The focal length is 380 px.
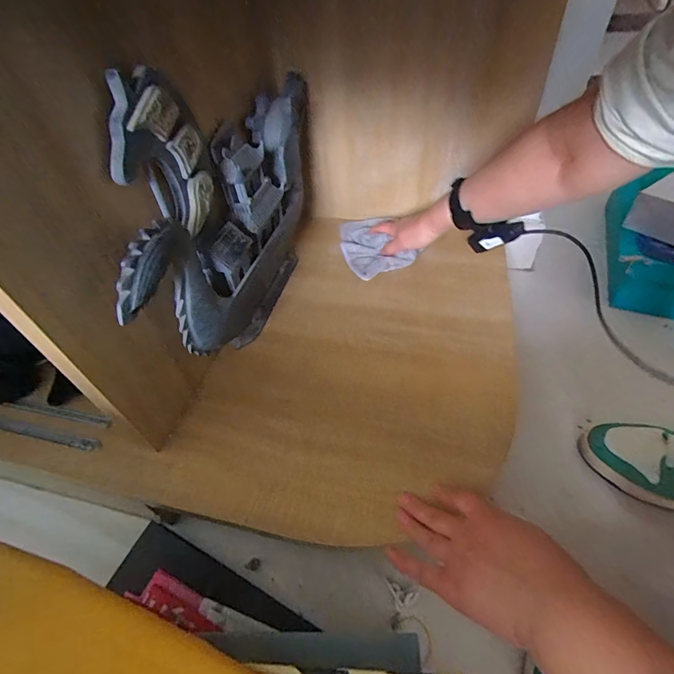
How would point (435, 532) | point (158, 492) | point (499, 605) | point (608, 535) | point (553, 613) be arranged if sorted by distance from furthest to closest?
point (608, 535)
point (158, 492)
point (435, 532)
point (499, 605)
point (553, 613)

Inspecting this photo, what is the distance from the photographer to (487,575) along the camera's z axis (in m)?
0.25

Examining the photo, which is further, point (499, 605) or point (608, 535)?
point (608, 535)

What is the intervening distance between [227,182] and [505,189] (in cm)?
32.4

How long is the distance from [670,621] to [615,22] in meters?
0.70

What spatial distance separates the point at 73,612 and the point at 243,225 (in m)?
0.42

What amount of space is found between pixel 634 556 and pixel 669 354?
12.28 inches

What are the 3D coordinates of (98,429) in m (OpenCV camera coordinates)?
(-0.295, 0.114, 0.466)

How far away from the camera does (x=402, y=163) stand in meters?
0.64

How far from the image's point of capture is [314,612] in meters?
0.41

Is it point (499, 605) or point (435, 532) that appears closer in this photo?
point (499, 605)

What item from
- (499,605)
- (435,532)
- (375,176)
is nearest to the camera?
(499,605)

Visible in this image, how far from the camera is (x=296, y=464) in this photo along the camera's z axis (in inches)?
16.17

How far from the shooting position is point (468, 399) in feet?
1.48

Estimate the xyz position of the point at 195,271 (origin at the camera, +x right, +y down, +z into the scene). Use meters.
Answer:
(-0.151, -0.070, 0.403)

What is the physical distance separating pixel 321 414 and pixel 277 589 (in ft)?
0.66

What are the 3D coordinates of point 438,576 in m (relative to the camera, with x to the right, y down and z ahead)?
(0.079, 0.187, 0.294)

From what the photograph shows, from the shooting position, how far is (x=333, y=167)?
666 millimetres

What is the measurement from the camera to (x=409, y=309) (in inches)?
22.21

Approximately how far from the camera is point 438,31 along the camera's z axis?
46.4cm

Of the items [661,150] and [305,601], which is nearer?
[661,150]

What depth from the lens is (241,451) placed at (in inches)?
16.78

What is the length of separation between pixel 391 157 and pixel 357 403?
0.43m
